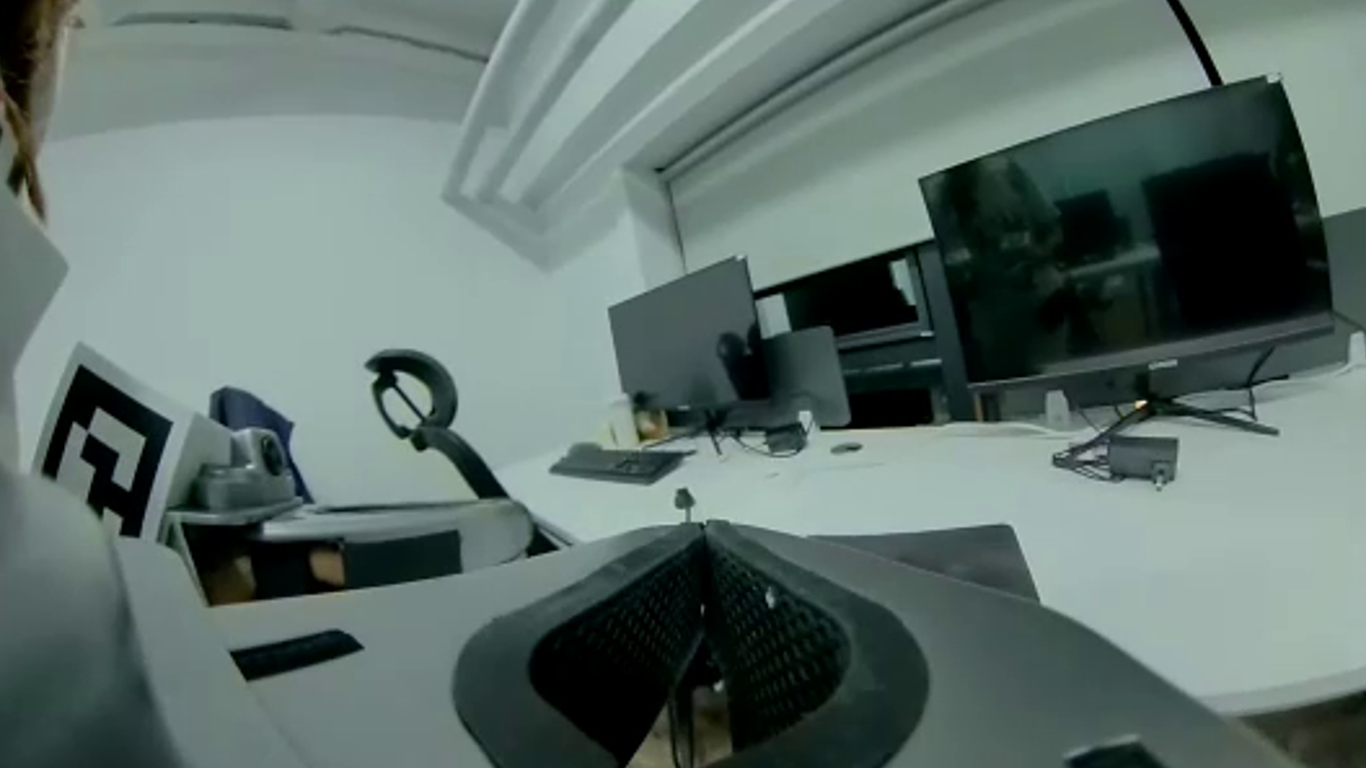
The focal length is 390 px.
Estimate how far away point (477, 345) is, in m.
1.69
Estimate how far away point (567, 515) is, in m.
0.72
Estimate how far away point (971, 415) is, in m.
0.90
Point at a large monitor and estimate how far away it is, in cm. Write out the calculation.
Pixel: (689, 340)
Endpoints: (676, 280), (701, 412)
Apparent size = √((701 - 676)² + (412 - 280)²) = 134 px
Actual size ≈ 36.3 cm
Depth = focal length · actual size / apparent size = 390 · 36.3 / 134 = 105.6 cm
